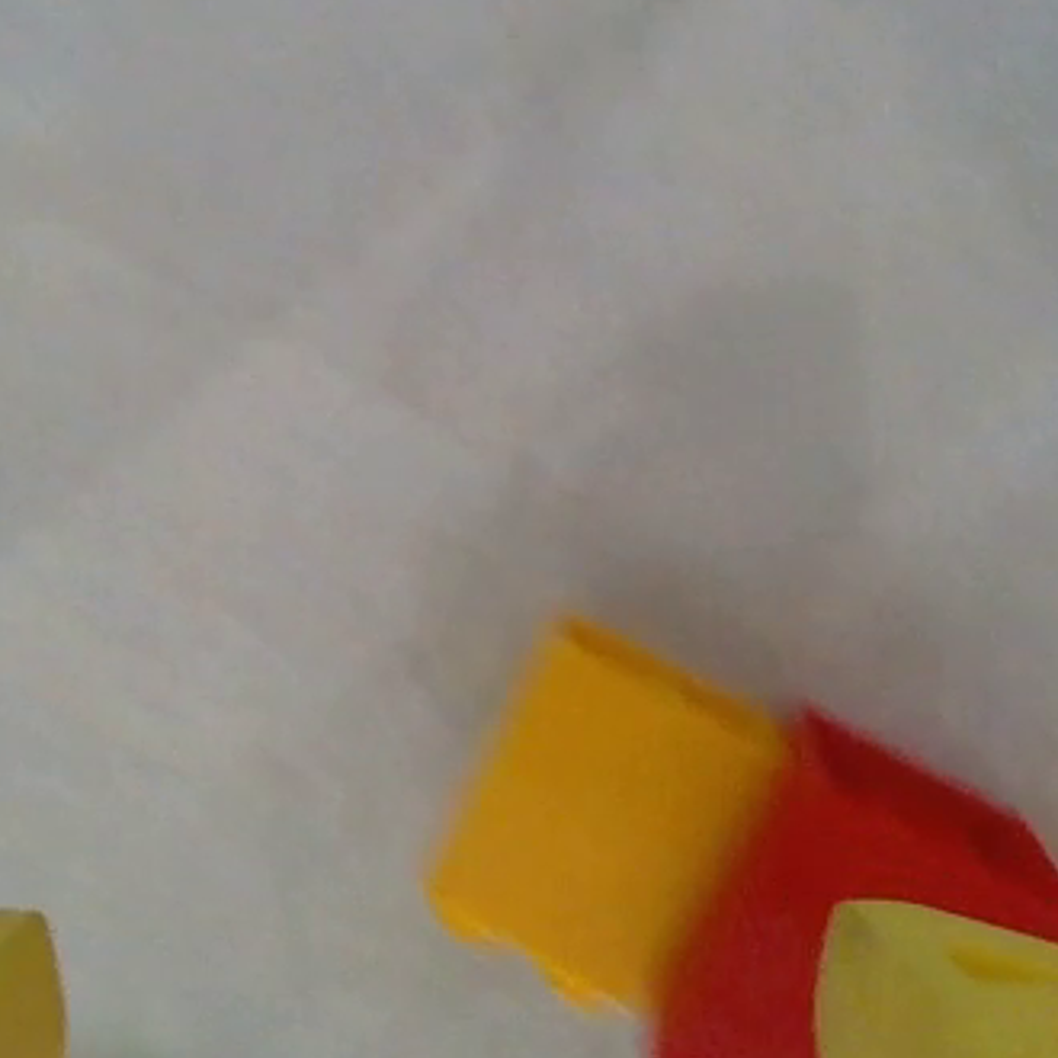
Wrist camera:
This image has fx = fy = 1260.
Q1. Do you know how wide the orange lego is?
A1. ~0.031 m.

